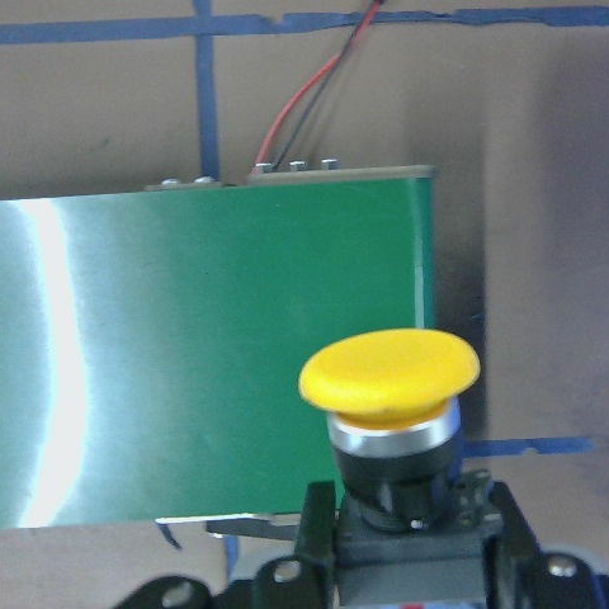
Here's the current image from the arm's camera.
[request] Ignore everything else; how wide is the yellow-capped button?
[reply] ~4.5 cm
